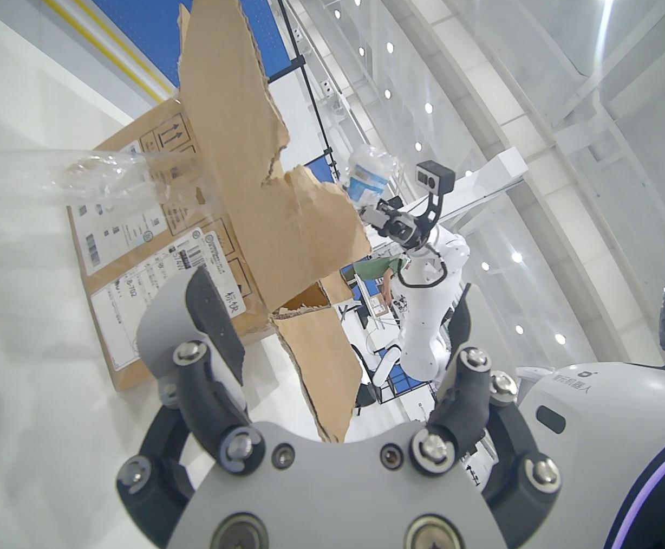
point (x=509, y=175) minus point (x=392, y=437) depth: 3.9 metres.
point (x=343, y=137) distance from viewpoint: 6.8 metres.
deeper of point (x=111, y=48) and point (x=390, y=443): Point (x=111, y=48).
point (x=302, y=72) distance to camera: 2.1 metres.
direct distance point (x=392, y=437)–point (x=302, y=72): 2.7 metres.
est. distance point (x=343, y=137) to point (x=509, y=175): 4.3 metres.
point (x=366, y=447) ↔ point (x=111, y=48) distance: 2.3 metres.
